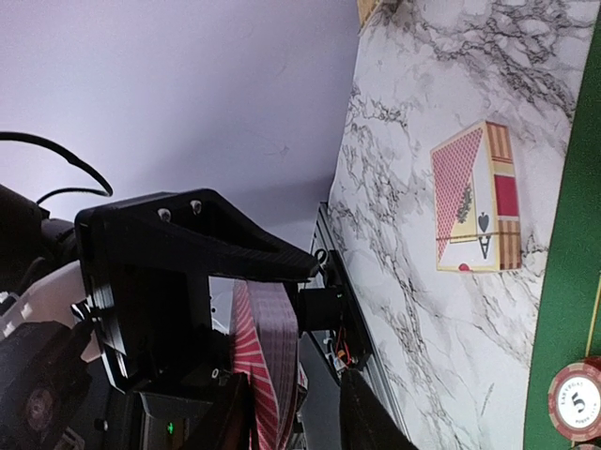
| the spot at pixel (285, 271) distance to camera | 4.4 inches |
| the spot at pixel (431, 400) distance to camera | 9.1 inches |
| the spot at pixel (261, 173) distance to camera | 22.4 inches |
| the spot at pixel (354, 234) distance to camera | 17.2 inches |
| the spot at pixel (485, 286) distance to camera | 7.4 inches |
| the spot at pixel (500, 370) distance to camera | 6.4 inches |
